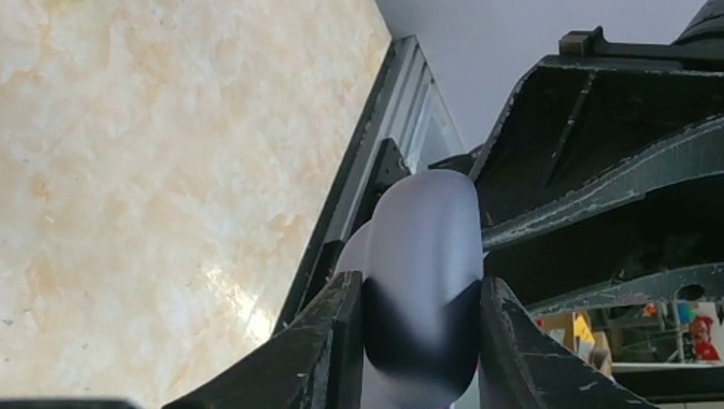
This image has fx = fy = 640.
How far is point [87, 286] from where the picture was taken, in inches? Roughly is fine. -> 14
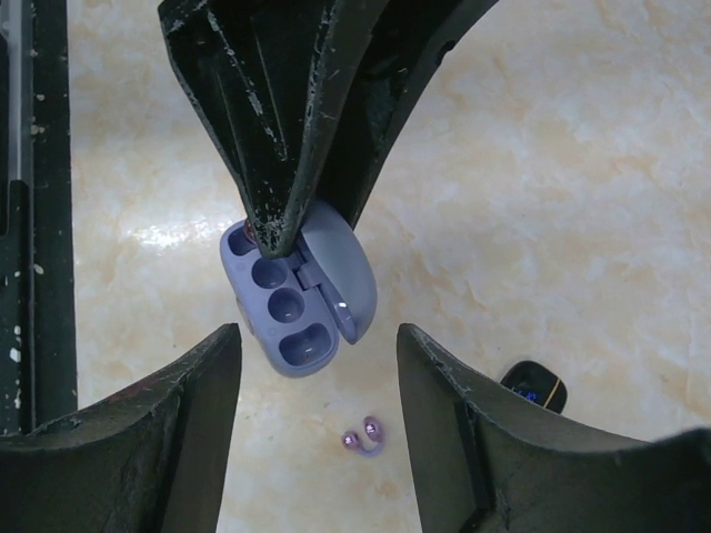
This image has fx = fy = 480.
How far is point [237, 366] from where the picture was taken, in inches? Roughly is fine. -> 5
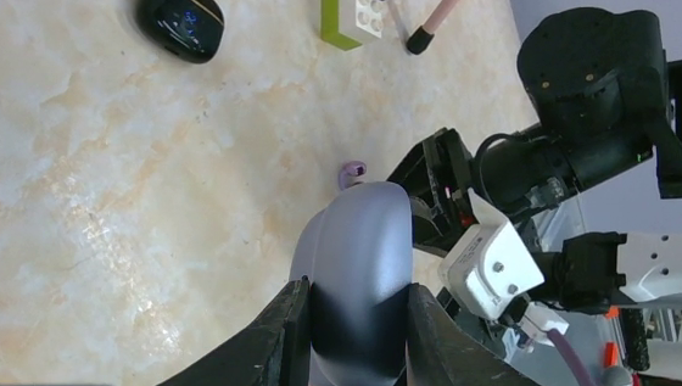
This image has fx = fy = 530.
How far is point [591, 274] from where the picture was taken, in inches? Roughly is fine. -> 21
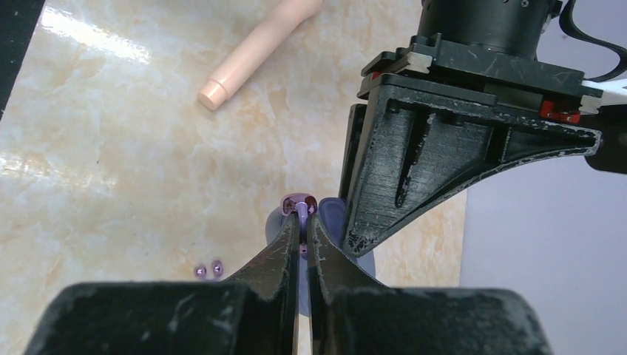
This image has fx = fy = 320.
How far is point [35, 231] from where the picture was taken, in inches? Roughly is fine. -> 11
